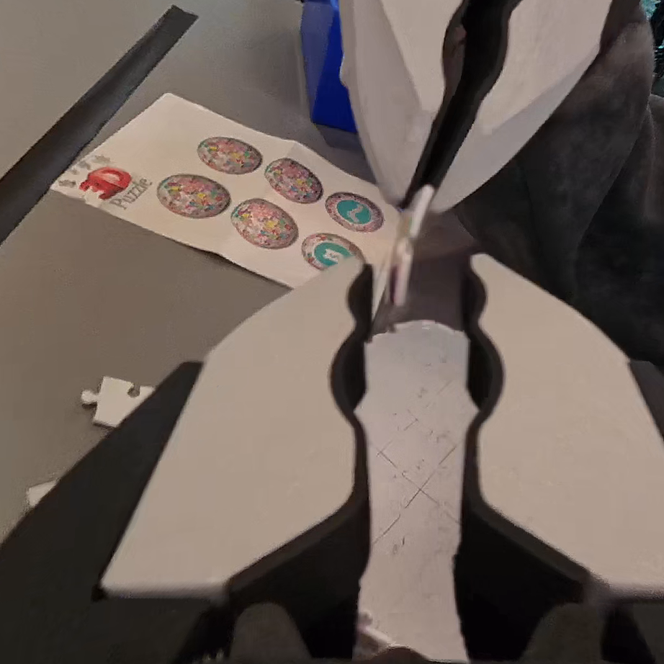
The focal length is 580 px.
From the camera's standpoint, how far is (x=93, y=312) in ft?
1.072

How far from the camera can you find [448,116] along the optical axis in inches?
4.76

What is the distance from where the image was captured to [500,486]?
2.82 inches

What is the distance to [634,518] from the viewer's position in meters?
0.065

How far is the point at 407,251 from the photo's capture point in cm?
12.0

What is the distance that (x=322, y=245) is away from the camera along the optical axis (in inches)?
16.14

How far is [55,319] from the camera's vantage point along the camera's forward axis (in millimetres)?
318
